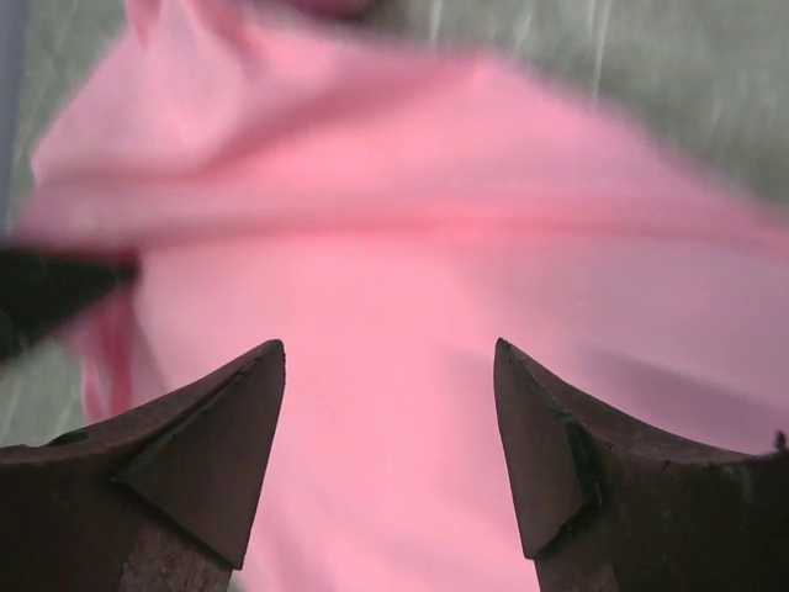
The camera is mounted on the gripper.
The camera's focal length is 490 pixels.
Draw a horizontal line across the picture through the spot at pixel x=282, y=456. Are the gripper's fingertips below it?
No.
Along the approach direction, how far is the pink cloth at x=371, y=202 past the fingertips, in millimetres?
113 millimetres.
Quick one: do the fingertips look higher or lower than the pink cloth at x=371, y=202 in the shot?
Lower.
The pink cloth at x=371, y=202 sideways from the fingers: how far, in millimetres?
Left by 12 millimetres.
